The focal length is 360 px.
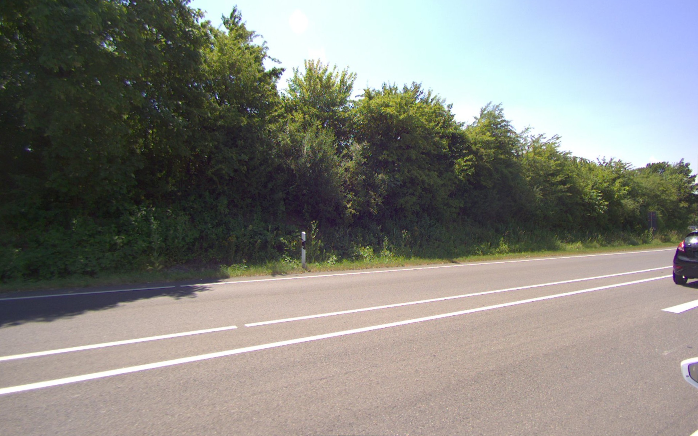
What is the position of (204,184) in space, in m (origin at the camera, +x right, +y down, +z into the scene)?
(-5.50, -1.30, 13.33)

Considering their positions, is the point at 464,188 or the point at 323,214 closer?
the point at 323,214

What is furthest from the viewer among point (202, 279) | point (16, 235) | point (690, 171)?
point (690, 171)

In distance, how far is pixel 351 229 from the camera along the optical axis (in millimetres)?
15181

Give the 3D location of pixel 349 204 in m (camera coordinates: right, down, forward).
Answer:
(-0.07, -0.65, 14.79)

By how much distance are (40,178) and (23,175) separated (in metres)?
0.62

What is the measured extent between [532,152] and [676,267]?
21521mm

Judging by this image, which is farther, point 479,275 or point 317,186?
point 317,186

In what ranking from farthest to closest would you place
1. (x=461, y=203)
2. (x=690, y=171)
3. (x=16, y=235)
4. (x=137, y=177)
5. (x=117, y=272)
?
(x=690, y=171), (x=461, y=203), (x=137, y=177), (x=16, y=235), (x=117, y=272)

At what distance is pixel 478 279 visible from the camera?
907 cm

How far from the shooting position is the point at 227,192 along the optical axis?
13570mm

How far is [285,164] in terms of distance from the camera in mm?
14646

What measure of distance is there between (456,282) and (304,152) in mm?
8000

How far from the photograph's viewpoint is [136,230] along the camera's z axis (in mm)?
10983

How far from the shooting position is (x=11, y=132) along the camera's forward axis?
10.9 m

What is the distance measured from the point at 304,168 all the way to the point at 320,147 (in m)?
1.02

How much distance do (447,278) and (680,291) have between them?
504cm

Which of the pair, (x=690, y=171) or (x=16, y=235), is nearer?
(x=16, y=235)

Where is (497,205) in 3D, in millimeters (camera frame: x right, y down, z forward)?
(8950, -885, 21986)

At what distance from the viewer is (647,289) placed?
8014 mm

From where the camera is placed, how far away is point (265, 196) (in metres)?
14.2

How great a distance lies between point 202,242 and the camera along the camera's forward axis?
1174 cm

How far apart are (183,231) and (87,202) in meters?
2.90
